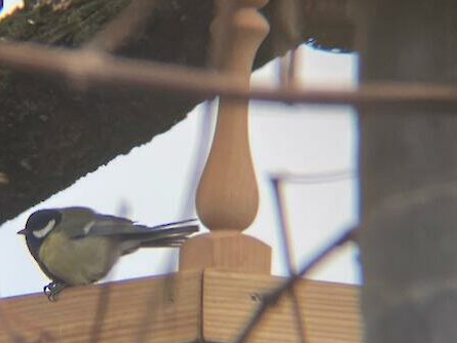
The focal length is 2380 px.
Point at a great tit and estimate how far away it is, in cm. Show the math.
Location: (90, 242)
Edges: (29, 249), (197, 230)
Size in the image = sqrt((197 - 29)**2 + (249 - 230)**2) = 169 px
True size ~ 14.3 cm
Distance = focal length * true size / size in the image = 2380 * 14.3 / 169 = 201.4 cm
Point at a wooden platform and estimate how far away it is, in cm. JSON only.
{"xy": [152, 327], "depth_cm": 169.9}
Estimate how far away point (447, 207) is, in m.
1.140
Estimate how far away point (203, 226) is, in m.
1.754
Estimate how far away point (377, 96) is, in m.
1.029
